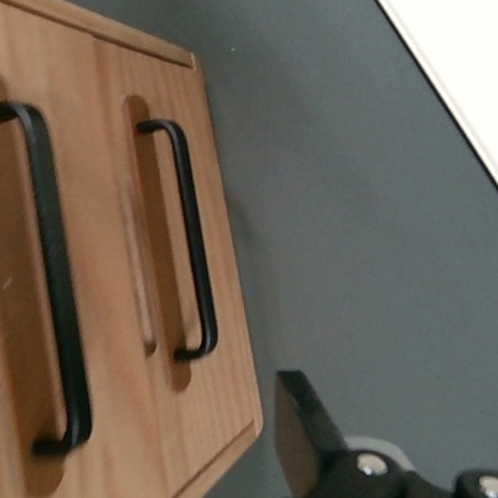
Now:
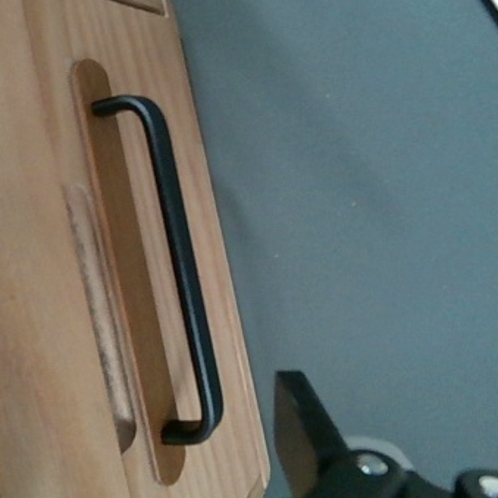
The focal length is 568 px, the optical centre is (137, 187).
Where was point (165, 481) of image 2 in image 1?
[175, 388]
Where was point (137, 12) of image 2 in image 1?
[172, 66]
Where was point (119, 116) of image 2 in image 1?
[155, 134]
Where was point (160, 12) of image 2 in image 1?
[190, 66]
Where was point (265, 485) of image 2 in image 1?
[257, 432]
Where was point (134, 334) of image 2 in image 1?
[158, 282]
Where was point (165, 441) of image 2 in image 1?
[176, 360]
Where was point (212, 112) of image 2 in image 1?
[226, 141]
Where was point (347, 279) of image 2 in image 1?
[324, 269]
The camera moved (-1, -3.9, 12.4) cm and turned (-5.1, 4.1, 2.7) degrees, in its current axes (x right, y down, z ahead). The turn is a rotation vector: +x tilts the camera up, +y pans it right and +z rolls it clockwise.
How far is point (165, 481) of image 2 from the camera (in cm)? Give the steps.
Same point in image 1: (175, 388)
Lens distortion: small
Without the rotation = (175, 388) rotated by (5.1, -4.1, -2.7) degrees = (142, 331)
Parallax in y = 331 − 481 = -150 px
Pixels from centre = 331 − 187 = 144 px
Depth = (focal length × move down − pixels from centre × move ahead) / parallax = (568 × (-3.9) − 144 × 12.4) / (-150) = (-2215.2 − 1785.6) / (-150) = -4000.8 / (-150) = 26.7 cm
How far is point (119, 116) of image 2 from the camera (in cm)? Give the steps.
Same point in image 1: (155, 134)
Lens distortion: small
Without the rotation = (155, 134) rotated by (5.1, -4.1, -2.7) degrees = (111, 83)
Parallax in y = 83 − 116 = -33 px
Pixels from centre = 83 − 187 = -104 px
Depth = (focal length × move down − pixels from centre × move ahead) / parallax = (568 × (-3.9) − (-104) × 12.4) / (-33) = (-2215.2 − (-1289.6)) / (-33) = -925.6 / (-33) = 28.0 cm
